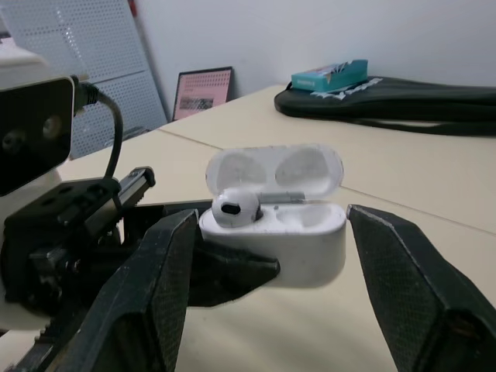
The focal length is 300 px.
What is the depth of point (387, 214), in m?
0.09
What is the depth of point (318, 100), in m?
0.59
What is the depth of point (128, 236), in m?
0.15
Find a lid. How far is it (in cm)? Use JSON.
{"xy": [300, 172], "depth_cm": 11.9}
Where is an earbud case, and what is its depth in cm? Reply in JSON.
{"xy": [298, 230], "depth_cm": 10.2}
